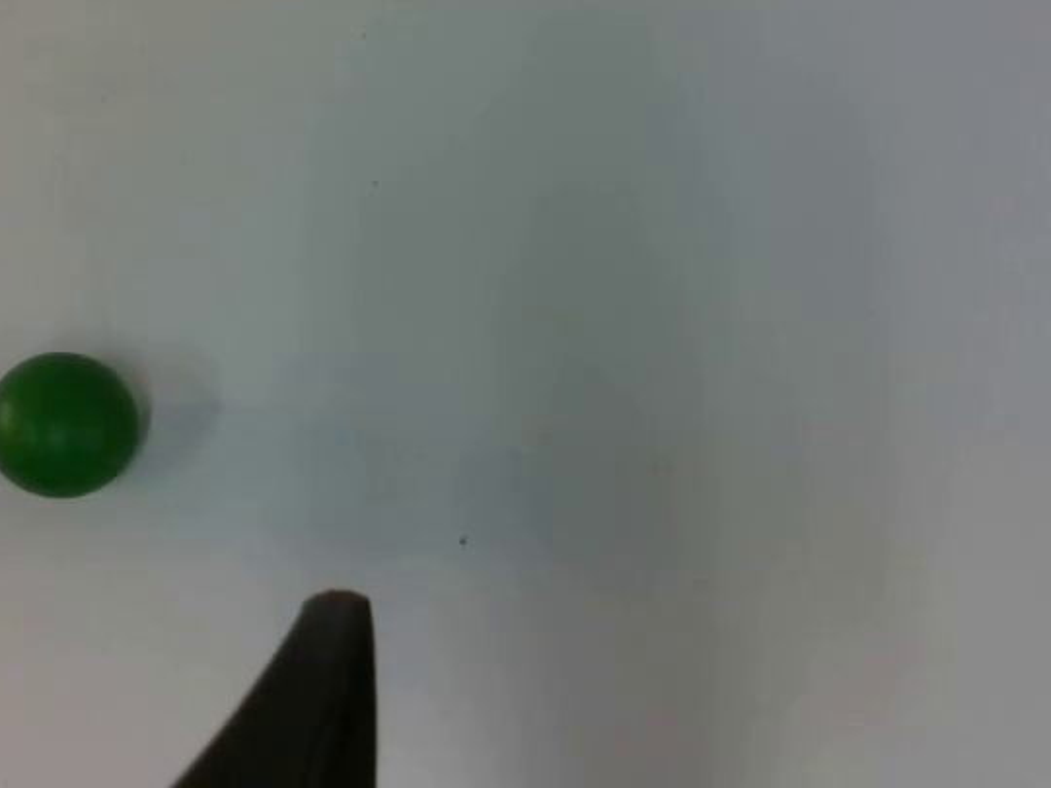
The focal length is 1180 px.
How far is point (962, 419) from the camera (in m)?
0.38
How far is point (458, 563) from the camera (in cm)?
36.8
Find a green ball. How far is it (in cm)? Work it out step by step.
Position in the image: (61, 423)
Opposite edges: (8, 478), (116, 371)
Span in pixels = sqrt((116 - 8)**2 + (478 - 371)**2) = 152 px
Real span ~ 4.4 cm
Depth = focal length * real span / span in pixels = 1180 * 4.4 / 152 = 34.2 cm
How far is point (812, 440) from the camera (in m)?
0.38
